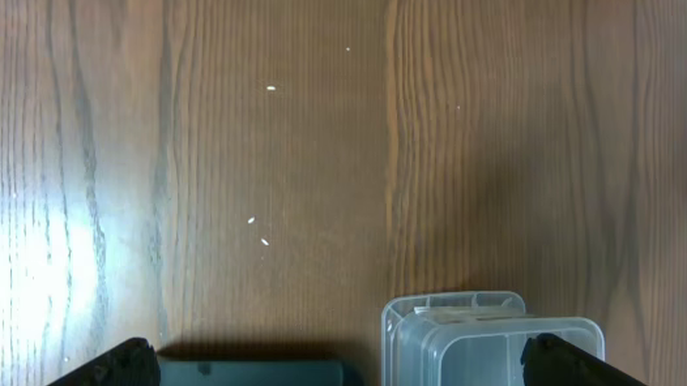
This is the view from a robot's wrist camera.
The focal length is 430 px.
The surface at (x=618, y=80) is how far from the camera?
approximately 45.3 cm
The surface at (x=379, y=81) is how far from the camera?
approximately 39.3 cm
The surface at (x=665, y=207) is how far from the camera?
approximately 45.5 cm
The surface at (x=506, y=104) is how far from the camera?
approximately 42.1 cm
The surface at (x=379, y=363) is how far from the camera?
approximately 37.5 cm
